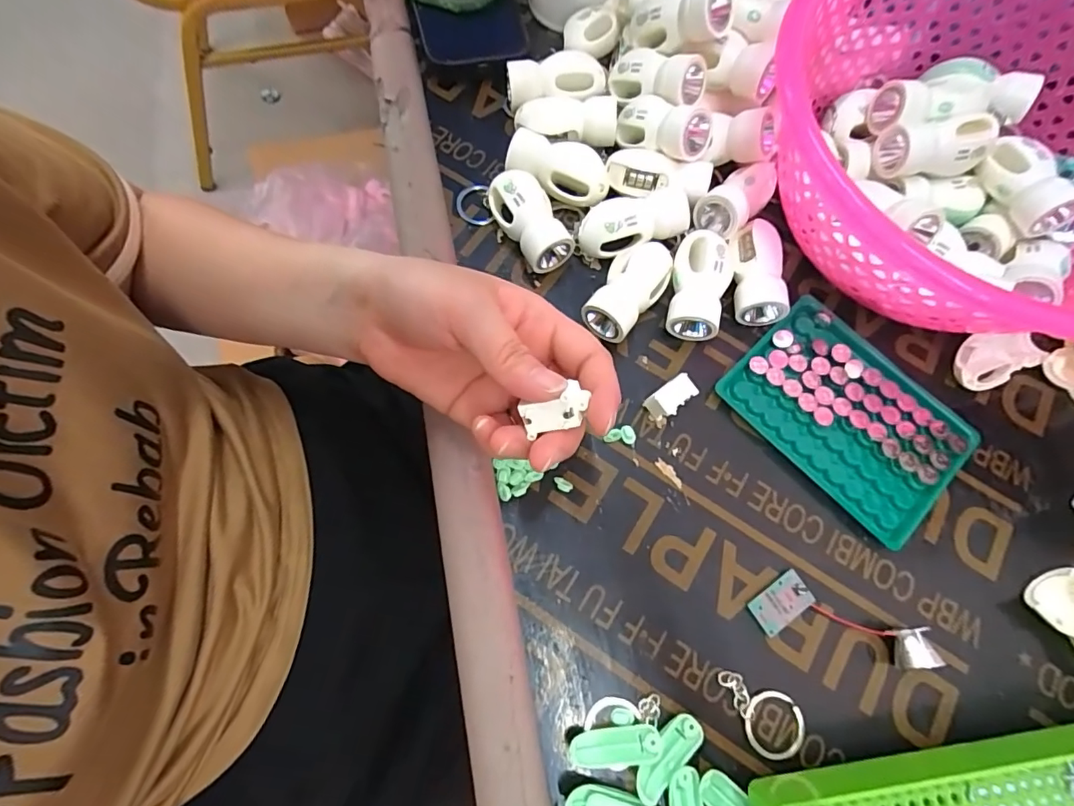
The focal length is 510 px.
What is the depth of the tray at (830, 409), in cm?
29.9
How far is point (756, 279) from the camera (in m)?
0.302
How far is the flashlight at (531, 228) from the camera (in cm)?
31.6
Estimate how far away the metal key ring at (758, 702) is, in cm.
25.1
